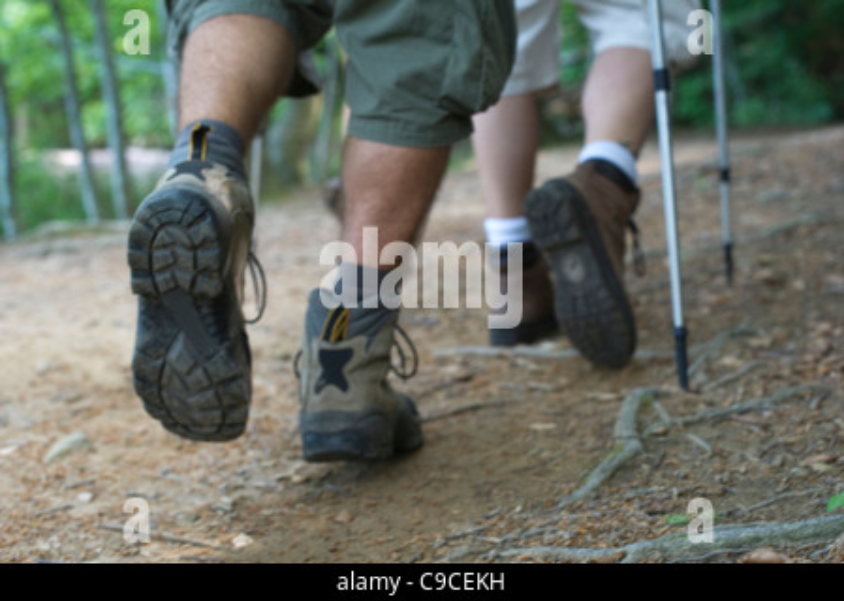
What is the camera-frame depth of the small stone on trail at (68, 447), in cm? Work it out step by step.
Opposite edges: (42, 459), (90, 440)
True size across the view ≈ 6.1 cm
Size in pixels = √((90 - 42)² + (459 - 440)²) = 52 px
Focal length ≈ 2180 px
Distance from the camera = focal length × true size / size in pixels = 2180 × 6.1 / 52 = 255.7 cm
